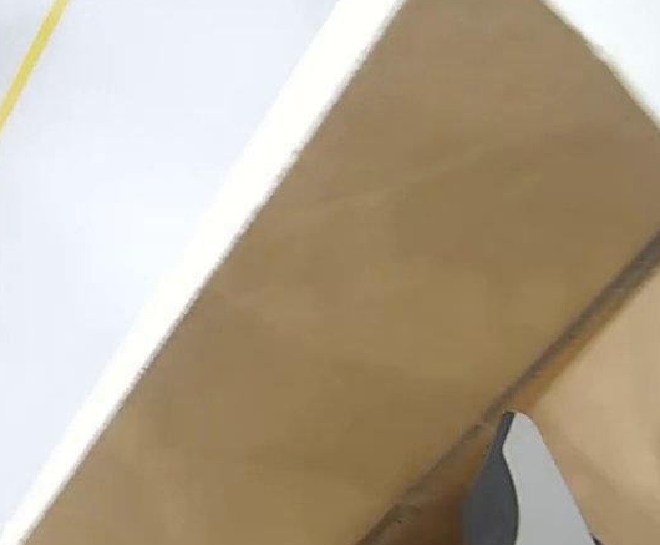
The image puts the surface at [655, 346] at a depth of 9.1 inches.
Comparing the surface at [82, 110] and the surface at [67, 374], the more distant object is the surface at [82, 110].
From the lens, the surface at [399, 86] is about 7.2 inches away.
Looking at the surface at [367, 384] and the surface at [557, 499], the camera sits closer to the surface at [557, 499].
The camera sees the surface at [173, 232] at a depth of 56.5 inches.
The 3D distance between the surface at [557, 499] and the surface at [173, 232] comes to 55.1 inches.
